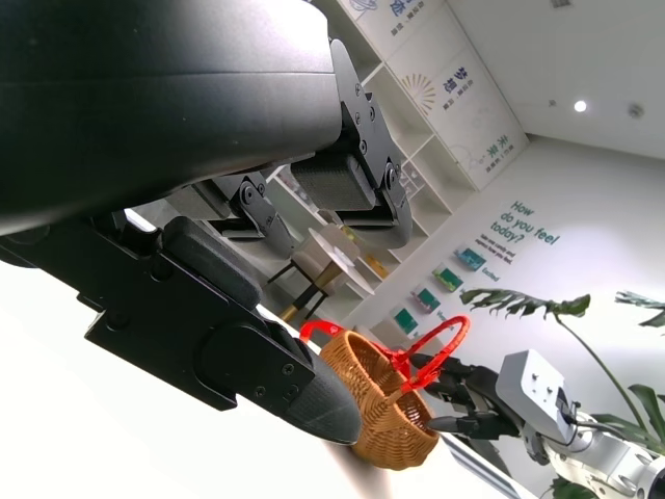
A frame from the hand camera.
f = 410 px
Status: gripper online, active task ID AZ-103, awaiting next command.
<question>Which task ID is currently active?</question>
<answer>Task ID AZ-103</answer>
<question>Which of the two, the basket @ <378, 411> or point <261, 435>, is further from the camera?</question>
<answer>The basket @ <378, 411></answer>
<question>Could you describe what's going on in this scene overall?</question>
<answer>A black gripper fills the upper left of a tilted view over a bright white surface, where a small wicker container with red handles sits near another robotic arm. Behind it is a pale room with white shelving, green lettering on the wall and some large-leaved plants.</answer>
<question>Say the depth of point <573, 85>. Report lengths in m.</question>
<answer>About 3.11 m</answer>
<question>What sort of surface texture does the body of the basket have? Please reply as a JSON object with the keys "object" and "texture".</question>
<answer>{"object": "basket", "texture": "woven"}</answer>
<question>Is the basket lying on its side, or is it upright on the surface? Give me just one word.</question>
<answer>Upright</answer>
